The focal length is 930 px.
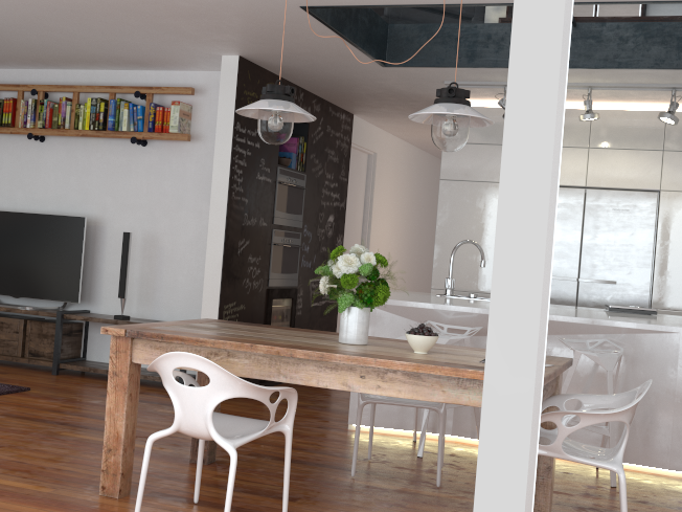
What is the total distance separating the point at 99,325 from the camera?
304 inches

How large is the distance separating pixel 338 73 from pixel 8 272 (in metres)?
3.23

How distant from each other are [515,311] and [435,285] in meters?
6.19

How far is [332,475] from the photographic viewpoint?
4732 mm

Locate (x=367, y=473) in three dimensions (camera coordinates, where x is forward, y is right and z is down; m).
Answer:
(4.84, 0.14, 1.13)

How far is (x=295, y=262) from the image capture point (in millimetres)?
7947

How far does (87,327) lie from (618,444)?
5075mm

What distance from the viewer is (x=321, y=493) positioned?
172 inches

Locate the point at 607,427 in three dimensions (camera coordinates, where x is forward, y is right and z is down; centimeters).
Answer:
(504, 146, 94)

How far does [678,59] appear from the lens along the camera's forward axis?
595 centimetres

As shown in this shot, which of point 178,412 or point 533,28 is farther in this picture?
point 178,412

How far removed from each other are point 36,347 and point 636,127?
5.10 meters

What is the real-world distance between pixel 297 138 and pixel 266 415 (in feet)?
8.53

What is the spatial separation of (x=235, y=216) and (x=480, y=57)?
2.10m

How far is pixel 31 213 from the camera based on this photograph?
314 inches

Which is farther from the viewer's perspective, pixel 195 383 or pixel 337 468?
pixel 337 468

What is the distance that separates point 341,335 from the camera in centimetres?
410

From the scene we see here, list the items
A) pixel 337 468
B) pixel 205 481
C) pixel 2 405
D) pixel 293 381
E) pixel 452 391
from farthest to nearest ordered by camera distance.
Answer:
pixel 2 405 > pixel 337 468 > pixel 205 481 > pixel 293 381 > pixel 452 391

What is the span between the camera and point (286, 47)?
20.8ft

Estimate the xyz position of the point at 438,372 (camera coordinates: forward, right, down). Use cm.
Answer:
(350, 37, 44)

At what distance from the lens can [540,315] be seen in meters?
1.55

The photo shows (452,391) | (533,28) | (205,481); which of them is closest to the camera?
(533,28)

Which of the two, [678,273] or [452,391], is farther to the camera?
[678,273]
